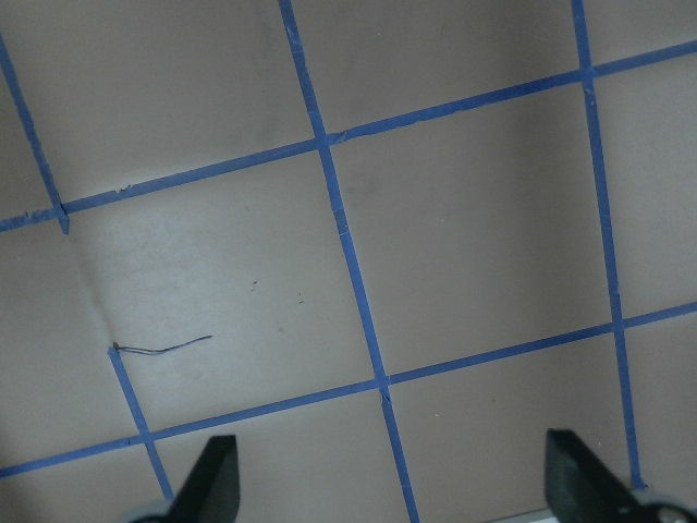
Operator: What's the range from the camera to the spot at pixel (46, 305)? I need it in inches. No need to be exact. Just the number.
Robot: 19
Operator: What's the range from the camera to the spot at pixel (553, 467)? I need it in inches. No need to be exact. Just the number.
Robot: 5
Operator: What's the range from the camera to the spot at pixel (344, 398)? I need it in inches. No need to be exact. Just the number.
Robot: 20
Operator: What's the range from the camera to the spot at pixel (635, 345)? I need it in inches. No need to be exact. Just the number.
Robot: 20
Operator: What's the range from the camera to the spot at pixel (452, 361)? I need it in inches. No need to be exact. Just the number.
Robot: 20
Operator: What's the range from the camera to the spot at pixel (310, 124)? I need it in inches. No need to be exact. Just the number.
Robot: 18
